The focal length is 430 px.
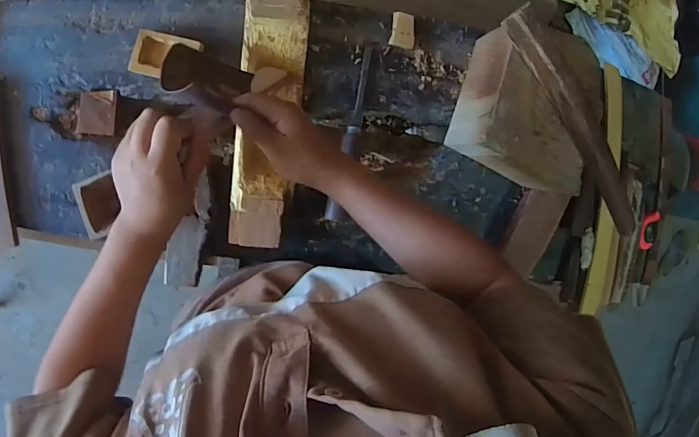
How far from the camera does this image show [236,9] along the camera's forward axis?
0.55 meters

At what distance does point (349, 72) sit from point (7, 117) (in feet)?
1.80

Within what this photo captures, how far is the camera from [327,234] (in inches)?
24.97

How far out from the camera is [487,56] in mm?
572

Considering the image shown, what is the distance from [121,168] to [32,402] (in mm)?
222

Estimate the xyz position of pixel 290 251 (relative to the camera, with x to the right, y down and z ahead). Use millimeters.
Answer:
(-85, 48, 620)

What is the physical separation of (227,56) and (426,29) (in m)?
0.30

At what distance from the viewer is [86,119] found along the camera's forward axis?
0.54 metres

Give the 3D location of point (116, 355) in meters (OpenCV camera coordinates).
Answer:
(-0.199, 0.126, 0.325)

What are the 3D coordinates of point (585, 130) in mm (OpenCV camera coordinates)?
(312, -103, 484)

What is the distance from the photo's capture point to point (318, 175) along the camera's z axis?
387 millimetres

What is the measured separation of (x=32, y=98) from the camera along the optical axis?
517mm

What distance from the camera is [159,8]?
53.7 centimetres

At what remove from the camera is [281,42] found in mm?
550

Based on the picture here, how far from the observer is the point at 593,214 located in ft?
2.27

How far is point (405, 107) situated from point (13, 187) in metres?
0.63

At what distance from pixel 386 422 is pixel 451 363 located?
70 millimetres
